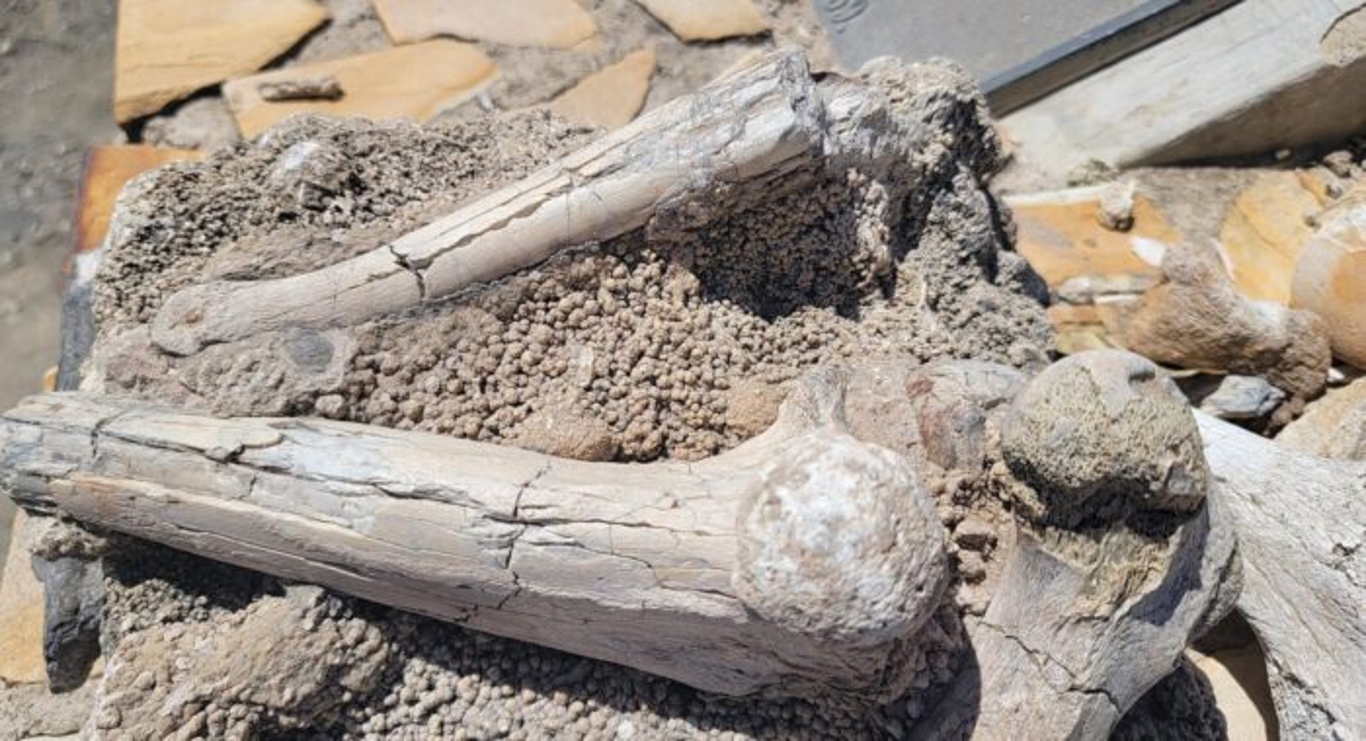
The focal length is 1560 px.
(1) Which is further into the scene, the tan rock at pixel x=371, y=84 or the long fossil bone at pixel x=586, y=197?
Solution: The tan rock.
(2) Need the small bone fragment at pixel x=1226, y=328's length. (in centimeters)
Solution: Around 10.8 centimeters.
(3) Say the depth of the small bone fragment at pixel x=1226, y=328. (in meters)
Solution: Around 0.857 meters.
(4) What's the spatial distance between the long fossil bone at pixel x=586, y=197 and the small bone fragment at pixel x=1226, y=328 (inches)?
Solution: Around 15.9 inches.
